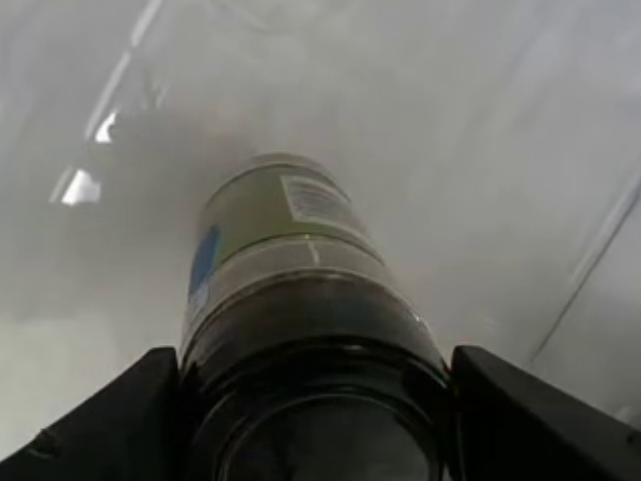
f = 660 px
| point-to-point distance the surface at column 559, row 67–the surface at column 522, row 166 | 0.033 m |
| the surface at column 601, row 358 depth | 0.236 m |
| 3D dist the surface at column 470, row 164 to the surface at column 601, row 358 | 0.085 m |
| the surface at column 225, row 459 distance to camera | 0.089 m |
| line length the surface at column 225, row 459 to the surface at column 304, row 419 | 0.012 m |
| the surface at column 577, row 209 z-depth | 0.228 m |
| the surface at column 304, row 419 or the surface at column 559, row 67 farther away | The surface at column 559, row 67 |
